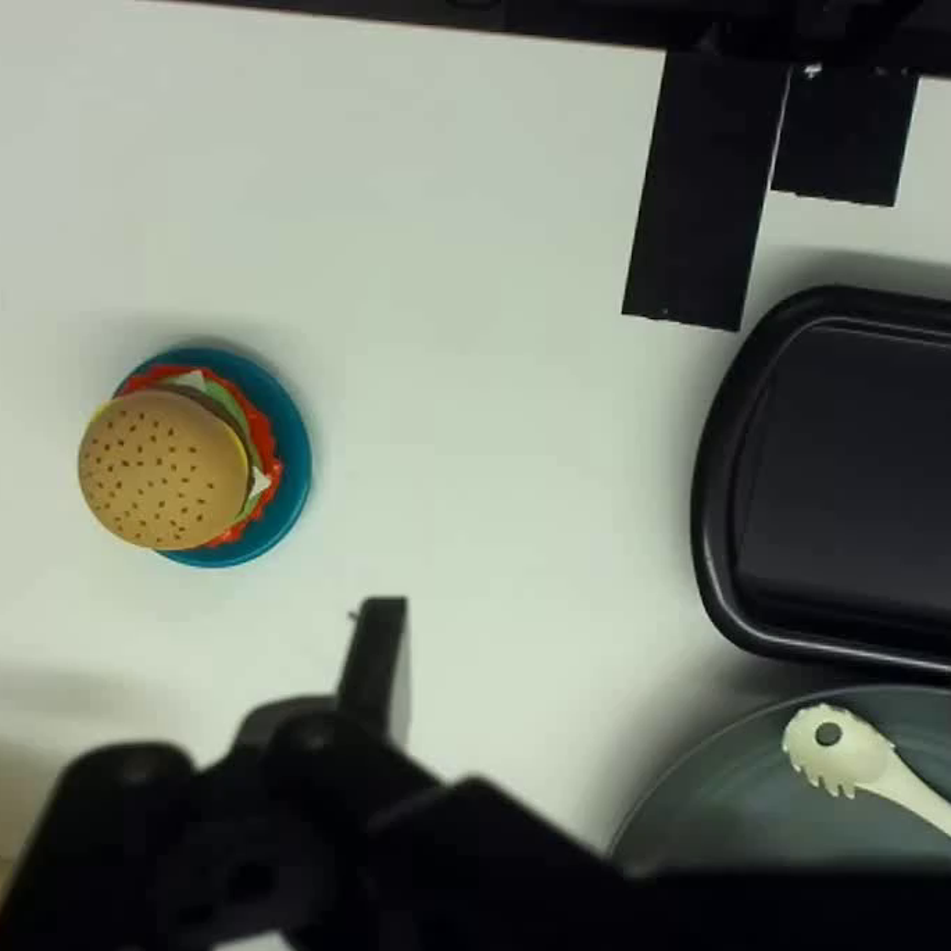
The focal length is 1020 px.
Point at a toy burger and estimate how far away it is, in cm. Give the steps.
Pixel: (192, 449)
Endpoints: (96, 414), (304, 496)
Apparent size = √((304 − 96)² + (496 − 414)²) = 224 px
Actual size ≈ 9.5 cm
Distance = focal length × actual size / apparent size = 1020 × 9.5 / 224 = 43.3 cm
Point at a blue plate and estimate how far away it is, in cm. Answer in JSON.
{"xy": [235, 369], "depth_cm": 45.0}
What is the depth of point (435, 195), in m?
0.436
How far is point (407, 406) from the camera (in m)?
0.454
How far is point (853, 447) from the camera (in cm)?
43.3
